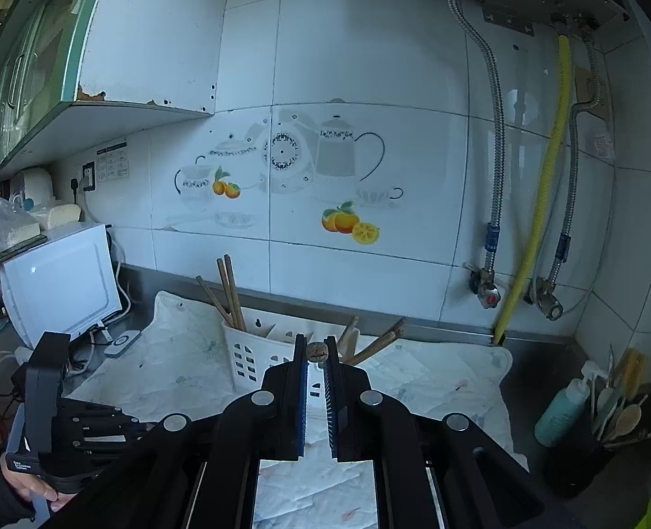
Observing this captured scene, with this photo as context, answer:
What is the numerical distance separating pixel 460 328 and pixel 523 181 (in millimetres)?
281

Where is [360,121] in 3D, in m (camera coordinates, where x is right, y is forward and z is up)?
(0.059, 0.408, 0.228)

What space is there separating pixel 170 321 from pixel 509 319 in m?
0.725

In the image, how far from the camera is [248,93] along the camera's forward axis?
0.431 metres

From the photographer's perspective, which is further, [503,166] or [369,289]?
[369,289]

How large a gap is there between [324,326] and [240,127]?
379 millimetres

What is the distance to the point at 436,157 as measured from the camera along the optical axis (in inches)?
15.59

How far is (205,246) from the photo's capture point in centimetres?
55.9

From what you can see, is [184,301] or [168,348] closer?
[168,348]

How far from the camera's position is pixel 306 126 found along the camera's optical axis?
0.431 meters

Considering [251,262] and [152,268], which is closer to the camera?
[251,262]

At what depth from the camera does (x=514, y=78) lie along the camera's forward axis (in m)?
0.308

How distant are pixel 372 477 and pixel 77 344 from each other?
0.673m

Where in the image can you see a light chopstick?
(318, 351)

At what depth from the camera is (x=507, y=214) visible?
15.23 inches

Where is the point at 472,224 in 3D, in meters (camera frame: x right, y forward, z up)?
(0.240, 0.412, 0.067)

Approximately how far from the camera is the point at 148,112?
34.3 centimetres

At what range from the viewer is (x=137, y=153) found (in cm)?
52.9

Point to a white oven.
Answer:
(61, 283)
